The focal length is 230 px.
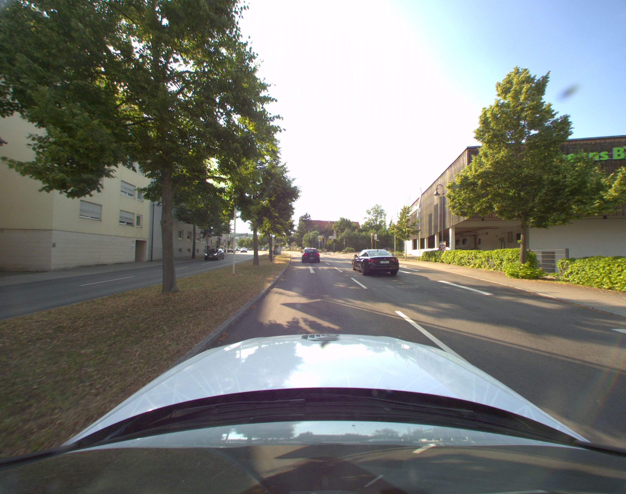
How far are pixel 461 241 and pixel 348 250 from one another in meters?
30.5

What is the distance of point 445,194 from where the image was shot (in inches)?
480

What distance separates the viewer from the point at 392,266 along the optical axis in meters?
11.5

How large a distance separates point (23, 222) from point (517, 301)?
25.5 meters

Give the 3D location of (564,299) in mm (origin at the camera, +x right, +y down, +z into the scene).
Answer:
(6786, 1454, 6446)

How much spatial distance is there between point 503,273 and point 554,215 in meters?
4.21

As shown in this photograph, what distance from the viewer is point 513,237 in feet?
73.9

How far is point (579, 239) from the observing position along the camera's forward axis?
19.6m

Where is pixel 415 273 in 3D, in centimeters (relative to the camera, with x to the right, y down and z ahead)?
(550, 153, 1318)

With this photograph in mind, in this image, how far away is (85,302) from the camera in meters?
6.03

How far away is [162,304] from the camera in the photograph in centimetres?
559

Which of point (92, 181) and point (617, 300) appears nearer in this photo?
point (92, 181)

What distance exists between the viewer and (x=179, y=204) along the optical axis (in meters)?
8.12

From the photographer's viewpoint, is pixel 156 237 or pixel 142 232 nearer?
pixel 142 232

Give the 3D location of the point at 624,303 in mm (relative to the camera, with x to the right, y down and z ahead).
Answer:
(7560, 1409, 5769)

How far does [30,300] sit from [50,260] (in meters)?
11.3

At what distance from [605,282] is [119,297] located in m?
15.0

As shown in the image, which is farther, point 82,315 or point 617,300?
point 617,300

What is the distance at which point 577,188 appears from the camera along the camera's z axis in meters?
8.06

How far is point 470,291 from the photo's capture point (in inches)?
311

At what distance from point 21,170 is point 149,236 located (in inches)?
1007

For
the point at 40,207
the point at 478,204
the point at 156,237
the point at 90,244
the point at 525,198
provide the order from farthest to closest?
the point at 156,237, the point at 90,244, the point at 40,207, the point at 478,204, the point at 525,198

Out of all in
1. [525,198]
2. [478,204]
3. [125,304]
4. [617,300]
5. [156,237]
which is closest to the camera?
[125,304]
